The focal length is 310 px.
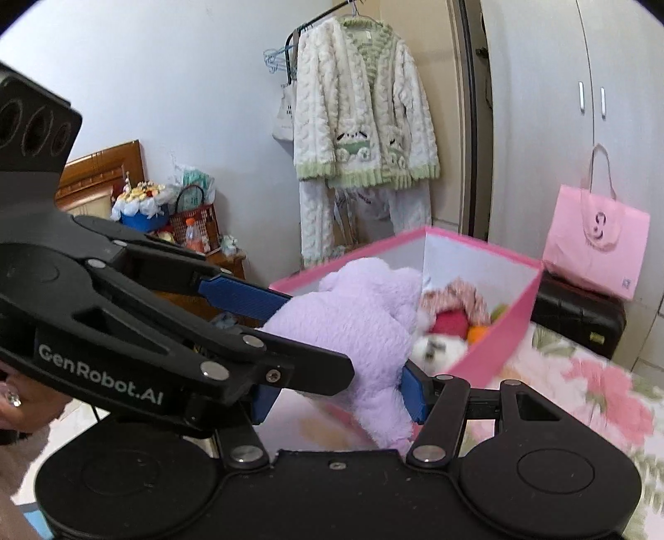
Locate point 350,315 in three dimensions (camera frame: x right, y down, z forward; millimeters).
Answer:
(6, 9, 137)

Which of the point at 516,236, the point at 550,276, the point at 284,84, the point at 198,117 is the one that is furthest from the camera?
the point at 284,84

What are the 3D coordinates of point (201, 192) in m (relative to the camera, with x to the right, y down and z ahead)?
(-0.585, -0.441, 1.198)

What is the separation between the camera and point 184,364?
62 mm

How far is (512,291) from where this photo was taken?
38.4 cm

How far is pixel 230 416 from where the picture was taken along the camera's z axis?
0.238 ft

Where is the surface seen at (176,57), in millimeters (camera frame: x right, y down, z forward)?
(-716, -1060, 934)

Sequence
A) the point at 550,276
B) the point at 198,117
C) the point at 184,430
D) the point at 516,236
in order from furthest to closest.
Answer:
the point at 198,117, the point at 516,236, the point at 550,276, the point at 184,430

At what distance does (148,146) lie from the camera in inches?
41.67

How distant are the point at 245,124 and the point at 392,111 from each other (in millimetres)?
724

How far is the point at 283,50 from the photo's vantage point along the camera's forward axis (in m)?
1.009

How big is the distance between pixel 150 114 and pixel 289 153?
73.7 centimetres

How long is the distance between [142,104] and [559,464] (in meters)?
1.542

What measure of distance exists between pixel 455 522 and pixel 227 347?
0.063 m

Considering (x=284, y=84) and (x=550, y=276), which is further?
(x=284, y=84)

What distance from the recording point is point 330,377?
0.113m

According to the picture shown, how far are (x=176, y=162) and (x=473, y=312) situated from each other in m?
1.350

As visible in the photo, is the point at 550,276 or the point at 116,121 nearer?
the point at 550,276

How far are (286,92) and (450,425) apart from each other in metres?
1.547

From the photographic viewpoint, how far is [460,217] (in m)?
1.182

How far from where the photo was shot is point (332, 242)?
1.114 metres

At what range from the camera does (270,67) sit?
1.044 m

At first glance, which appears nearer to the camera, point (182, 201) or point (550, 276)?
point (550, 276)
